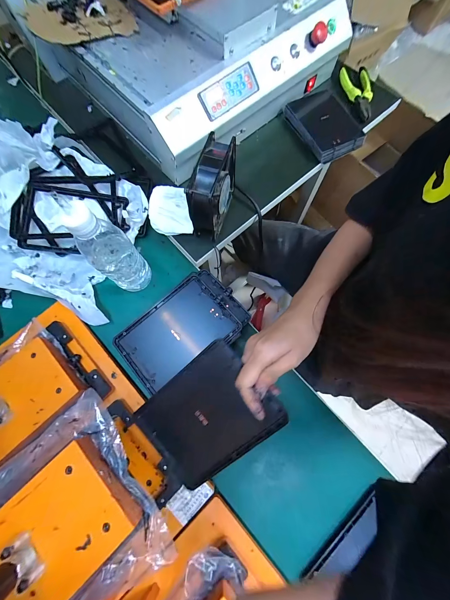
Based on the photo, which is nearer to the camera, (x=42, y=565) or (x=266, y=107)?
(x=42, y=565)

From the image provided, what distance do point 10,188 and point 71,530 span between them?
48.7 cm

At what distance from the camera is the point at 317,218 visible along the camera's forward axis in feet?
3.441

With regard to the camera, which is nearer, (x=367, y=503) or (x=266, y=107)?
(x=367, y=503)

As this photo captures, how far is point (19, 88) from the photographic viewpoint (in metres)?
0.564

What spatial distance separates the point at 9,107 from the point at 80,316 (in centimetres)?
61.5

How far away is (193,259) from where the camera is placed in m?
0.427

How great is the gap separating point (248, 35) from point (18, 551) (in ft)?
2.350

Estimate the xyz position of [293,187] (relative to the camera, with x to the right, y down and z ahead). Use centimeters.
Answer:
(13.7, -22.5, 46.3)

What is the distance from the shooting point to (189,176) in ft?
1.452

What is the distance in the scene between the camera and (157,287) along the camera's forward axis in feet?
1.389

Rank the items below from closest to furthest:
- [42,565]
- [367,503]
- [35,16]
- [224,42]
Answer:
1. [42,565]
2. [367,503]
3. [224,42]
4. [35,16]

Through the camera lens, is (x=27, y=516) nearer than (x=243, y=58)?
Yes

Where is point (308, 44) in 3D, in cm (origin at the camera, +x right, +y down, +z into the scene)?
(15.2, -46.5, 42.1)

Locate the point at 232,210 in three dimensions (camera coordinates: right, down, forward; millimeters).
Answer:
(15, -176, 457)

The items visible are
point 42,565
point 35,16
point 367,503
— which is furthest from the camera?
point 35,16

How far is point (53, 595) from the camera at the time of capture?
0.664 ft

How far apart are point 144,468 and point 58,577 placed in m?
0.116

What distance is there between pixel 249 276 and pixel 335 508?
0.522m

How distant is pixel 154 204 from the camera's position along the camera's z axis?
1.413 ft

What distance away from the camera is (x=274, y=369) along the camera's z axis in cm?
24.6

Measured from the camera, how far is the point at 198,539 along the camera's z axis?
29.4 centimetres

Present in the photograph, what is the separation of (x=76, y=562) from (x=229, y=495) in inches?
7.15
